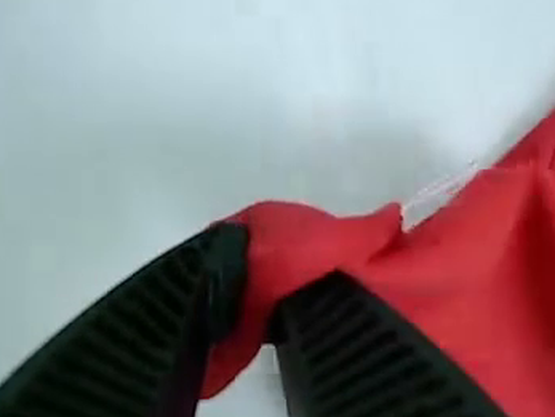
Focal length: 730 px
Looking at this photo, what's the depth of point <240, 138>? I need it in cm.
22.5 centimeters

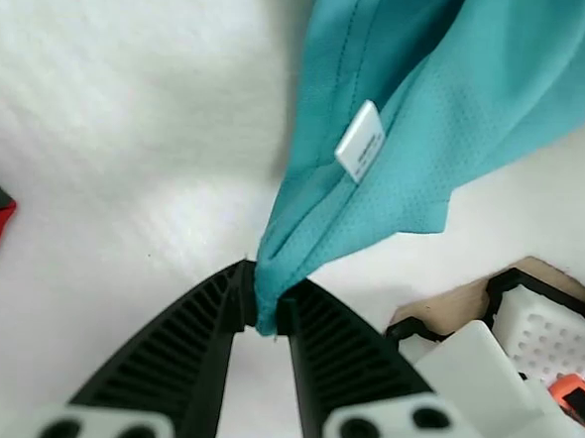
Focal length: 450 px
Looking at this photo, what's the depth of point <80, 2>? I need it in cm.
12.9 centimeters

